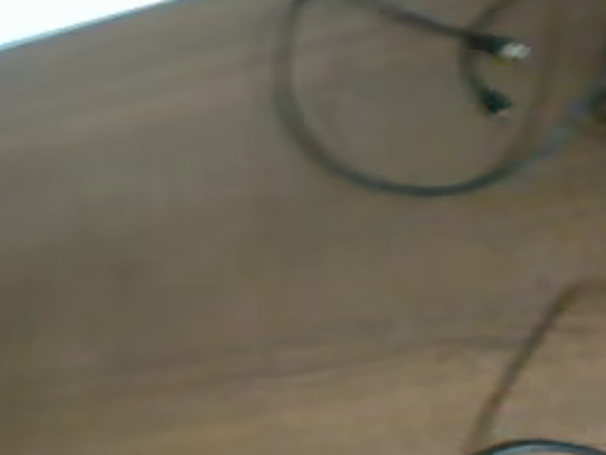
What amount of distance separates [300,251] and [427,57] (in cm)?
21.1

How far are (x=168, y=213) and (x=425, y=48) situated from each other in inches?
10.33

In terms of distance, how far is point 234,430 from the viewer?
52.2cm

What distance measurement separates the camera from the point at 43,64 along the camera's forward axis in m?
0.742

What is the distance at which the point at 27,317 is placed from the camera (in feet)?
1.943

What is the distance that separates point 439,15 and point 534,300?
0.934 feet

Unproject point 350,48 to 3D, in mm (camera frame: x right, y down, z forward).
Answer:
(39, -156, 695)

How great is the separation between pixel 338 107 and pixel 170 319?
23.1cm

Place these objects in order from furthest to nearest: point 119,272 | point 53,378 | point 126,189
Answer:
1. point 126,189
2. point 119,272
3. point 53,378

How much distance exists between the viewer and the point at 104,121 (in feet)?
2.267

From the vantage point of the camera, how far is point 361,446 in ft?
1.660

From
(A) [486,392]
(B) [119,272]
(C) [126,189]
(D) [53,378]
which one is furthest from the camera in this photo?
(C) [126,189]

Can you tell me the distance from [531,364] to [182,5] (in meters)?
0.470

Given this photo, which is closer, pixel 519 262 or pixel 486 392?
pixel 486 392

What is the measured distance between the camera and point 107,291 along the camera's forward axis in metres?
0.595

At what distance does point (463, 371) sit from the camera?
52.5 centimetres

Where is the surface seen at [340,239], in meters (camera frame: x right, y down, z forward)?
(0.027, 0.010, 0.593)

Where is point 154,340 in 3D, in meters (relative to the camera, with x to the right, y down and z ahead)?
(-0.113, 0.086, 0.567)

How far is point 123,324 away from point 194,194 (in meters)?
0.125

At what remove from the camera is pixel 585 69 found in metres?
0.646

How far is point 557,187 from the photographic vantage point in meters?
0.592

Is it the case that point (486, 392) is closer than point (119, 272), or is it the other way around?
point (486, 392)
